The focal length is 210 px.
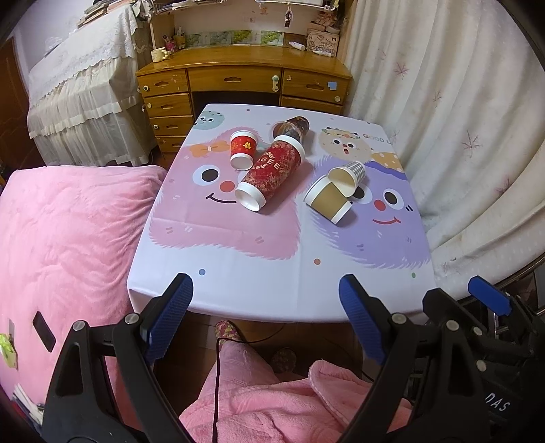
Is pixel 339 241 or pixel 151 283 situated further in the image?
pixel 339 241

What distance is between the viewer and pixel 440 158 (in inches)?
14.84

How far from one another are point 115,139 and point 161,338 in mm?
1623

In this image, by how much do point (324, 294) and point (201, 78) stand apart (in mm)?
1148

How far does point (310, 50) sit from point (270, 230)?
133.5 cm

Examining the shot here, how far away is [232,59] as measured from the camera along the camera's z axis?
33.92 inches

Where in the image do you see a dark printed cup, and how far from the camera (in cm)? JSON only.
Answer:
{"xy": [291, 127], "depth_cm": 48.5}

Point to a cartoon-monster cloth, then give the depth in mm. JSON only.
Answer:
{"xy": [272, 245], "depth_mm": 407}

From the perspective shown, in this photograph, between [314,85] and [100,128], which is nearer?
[314,85]

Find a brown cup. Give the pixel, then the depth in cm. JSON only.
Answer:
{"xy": [328, 201], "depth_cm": 40.6}

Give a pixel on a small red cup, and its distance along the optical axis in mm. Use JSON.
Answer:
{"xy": [243, 150], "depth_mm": 470}

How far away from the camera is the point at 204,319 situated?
92.6 centimetres

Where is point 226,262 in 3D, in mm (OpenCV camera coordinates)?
(-79, 88, 383)

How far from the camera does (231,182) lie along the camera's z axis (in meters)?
0.490

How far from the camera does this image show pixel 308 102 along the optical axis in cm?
100.9

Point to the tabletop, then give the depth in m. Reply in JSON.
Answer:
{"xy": [238, 266], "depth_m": 0.381}

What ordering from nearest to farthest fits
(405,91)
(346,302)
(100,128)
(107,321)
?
(346,302) → (107,321) → (405,91) → (100,128)

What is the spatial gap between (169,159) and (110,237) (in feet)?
3.444

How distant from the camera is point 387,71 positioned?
1.755 ft

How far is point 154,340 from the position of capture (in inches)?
2.62

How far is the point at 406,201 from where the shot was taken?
0.491 meters

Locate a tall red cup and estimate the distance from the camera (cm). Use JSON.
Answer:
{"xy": [272, 170], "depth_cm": 41.7}

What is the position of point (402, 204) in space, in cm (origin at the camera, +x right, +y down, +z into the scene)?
(36.5, -2.8, 48.3)
